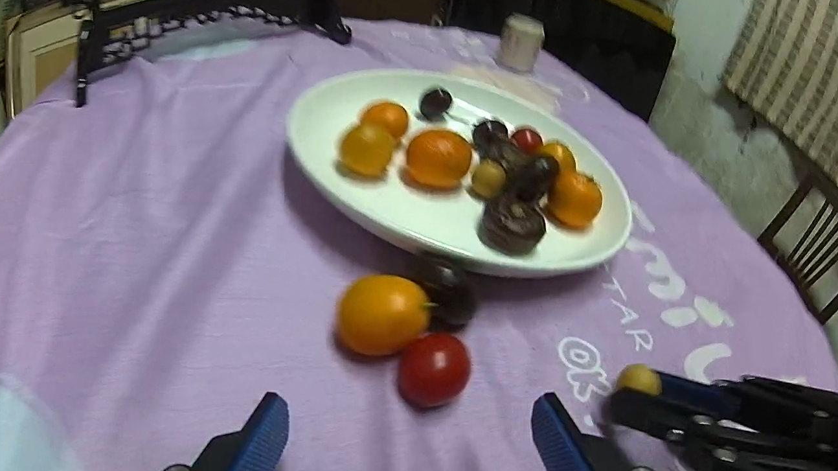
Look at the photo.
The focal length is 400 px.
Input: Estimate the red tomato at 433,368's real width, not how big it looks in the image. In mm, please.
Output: About 30 mm.
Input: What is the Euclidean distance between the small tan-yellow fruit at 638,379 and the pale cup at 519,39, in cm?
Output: About 54.8 cm.
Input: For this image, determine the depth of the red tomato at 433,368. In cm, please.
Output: About 15.3 cm.
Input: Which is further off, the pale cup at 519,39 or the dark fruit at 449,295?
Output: The pale cup.
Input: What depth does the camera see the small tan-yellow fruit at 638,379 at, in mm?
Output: About 162 mm.
